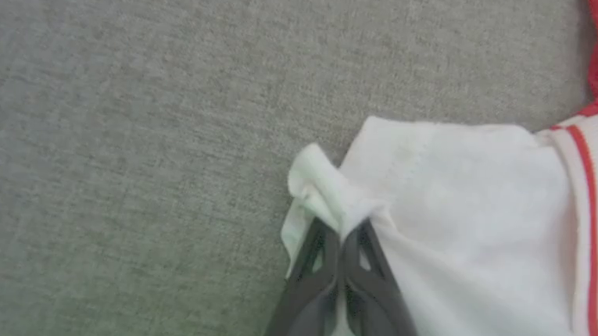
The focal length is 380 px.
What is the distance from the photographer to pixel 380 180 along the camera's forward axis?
0.117 meters

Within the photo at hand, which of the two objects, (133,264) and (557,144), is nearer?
(133,264)

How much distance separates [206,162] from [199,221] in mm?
16

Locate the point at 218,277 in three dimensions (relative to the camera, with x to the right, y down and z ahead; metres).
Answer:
(-0.021, 0.028, 0.098)

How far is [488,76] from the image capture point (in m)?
0.128

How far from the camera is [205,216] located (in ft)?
0.336

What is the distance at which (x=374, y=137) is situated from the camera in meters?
0.117

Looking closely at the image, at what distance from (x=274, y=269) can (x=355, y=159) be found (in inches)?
1.57

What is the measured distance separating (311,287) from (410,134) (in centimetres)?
6.1

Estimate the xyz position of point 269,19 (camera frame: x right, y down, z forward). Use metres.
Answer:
(-0.009, -0.046, 0.123)

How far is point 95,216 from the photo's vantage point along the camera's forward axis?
9.9 cm

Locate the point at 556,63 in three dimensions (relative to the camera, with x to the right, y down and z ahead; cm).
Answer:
(9.3, -3.8, 13.5)

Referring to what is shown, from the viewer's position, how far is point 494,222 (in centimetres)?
11.2

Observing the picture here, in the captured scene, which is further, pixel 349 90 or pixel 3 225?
pixel 349 90

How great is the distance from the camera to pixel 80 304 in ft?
0.304

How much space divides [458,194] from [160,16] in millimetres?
104

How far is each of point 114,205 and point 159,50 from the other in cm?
4.6

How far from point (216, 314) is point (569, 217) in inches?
4.35

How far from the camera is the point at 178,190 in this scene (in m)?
0.104

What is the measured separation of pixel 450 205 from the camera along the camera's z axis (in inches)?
4.55

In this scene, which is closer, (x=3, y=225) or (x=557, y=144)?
(x=3, y=225)
